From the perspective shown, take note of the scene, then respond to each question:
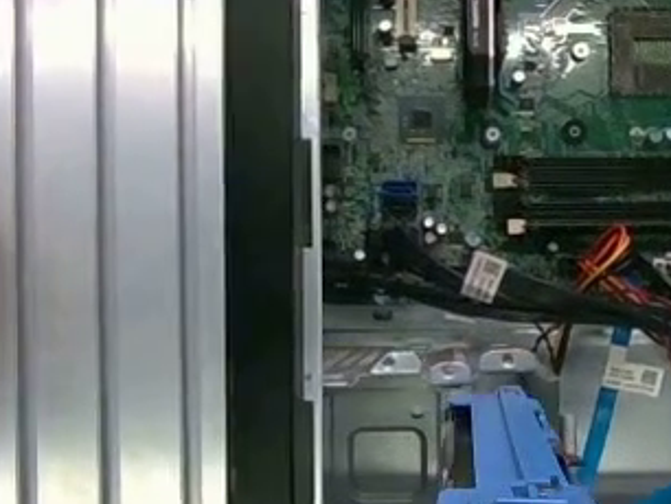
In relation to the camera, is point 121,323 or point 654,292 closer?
point 654,292

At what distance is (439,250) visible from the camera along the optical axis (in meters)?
0.405

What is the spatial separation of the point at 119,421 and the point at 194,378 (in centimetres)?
4.2

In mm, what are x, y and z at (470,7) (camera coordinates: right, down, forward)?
(54, -96, 341)

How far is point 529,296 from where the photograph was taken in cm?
33.0

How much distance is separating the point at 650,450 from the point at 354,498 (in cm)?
14.6

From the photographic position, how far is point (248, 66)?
0.257 meters

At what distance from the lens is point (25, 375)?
0.450 m

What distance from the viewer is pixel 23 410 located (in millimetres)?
449

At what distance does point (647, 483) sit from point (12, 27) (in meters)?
0.383

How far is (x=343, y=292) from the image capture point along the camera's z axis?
16.14 inches

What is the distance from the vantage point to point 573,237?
0.389m

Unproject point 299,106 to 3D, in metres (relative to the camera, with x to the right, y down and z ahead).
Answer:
(-0.010, -0.043, 0.261)

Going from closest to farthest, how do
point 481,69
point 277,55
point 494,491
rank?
point 494,491
point 277,55
point 481,69

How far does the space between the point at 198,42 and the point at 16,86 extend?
9.1cm

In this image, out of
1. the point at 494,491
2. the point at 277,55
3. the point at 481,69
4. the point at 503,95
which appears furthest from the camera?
the point at 503,95

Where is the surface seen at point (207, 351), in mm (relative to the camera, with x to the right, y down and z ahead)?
(-61, 49, 439)

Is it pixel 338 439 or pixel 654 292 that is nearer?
pixel 654 292

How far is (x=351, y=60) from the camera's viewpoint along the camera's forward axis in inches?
16.30

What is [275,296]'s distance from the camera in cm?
25.5

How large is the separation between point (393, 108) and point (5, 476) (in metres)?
0.261

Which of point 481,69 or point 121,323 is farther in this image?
point 121,323

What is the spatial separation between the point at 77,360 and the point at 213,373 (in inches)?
2.64
